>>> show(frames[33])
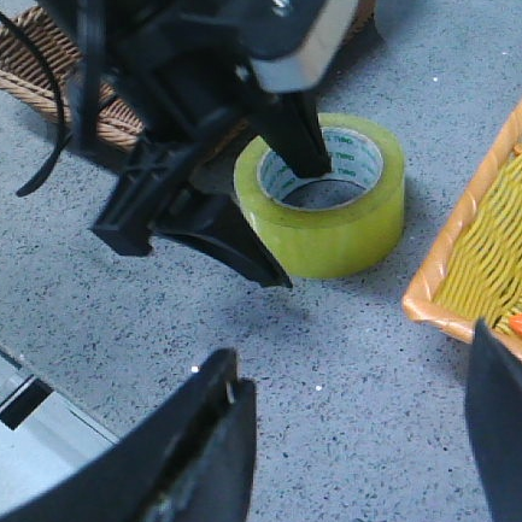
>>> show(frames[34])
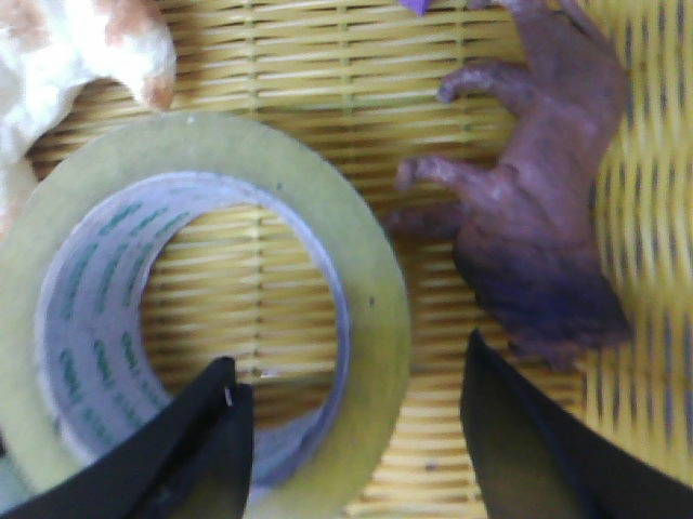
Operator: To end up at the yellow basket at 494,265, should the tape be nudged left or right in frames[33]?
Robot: Right
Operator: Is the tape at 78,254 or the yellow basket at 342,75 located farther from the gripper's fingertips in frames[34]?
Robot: The yellow basket
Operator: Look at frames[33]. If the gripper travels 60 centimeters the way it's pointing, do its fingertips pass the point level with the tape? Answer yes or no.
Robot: Yes
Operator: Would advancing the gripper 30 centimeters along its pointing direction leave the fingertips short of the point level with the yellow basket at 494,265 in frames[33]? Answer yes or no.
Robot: No
